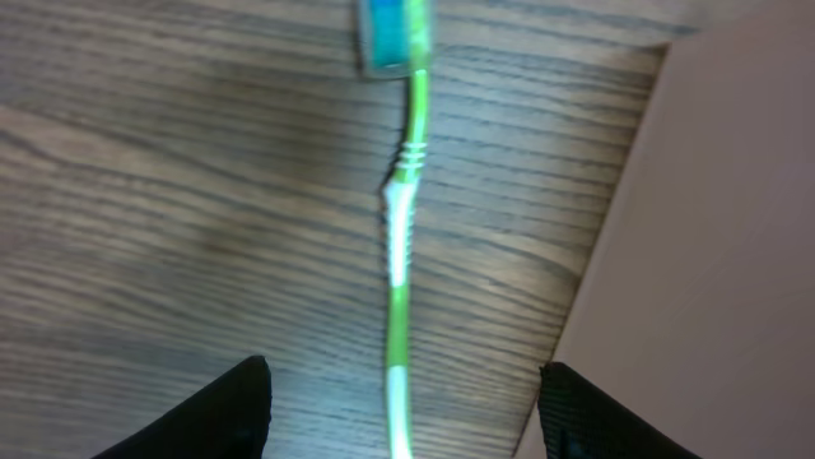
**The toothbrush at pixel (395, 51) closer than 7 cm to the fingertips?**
No.

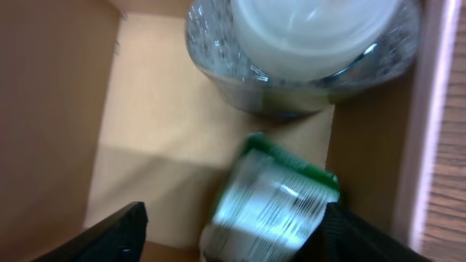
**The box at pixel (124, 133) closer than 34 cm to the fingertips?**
Yes.

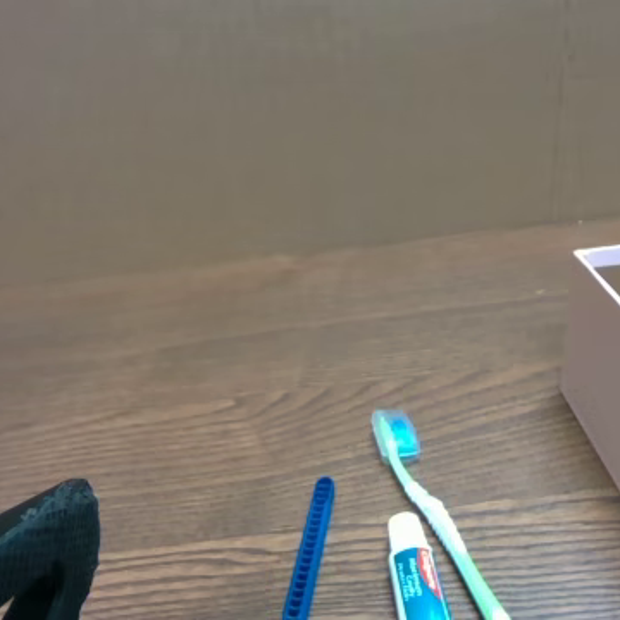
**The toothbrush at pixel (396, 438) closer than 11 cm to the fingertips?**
No.

